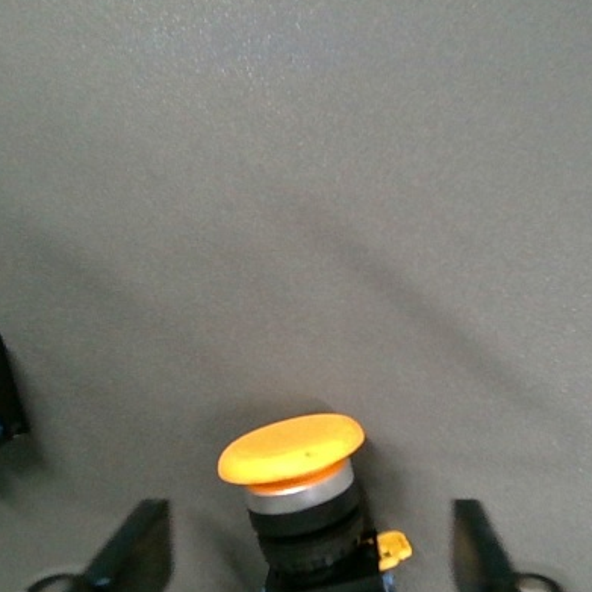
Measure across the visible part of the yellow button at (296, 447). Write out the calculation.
Real span ≈ 3.8 cm
Opposite edges: (218, 464), (363, 434)
Span in pixels = √((363 - 218)² + (464 - 434)²) = 148 px
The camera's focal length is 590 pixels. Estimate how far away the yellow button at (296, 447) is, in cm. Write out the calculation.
Distance = focal length · real span / span in pixels = 590 · 3.8 / 148 = 15.1 cm
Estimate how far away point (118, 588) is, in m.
0.121
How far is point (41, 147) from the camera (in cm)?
17.1
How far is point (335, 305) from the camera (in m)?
0.172
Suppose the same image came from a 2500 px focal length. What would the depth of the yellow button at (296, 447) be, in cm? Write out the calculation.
Distance = focal length · real span / span in pixels = 2500 · 3.8 / 148 = 64.2 cm
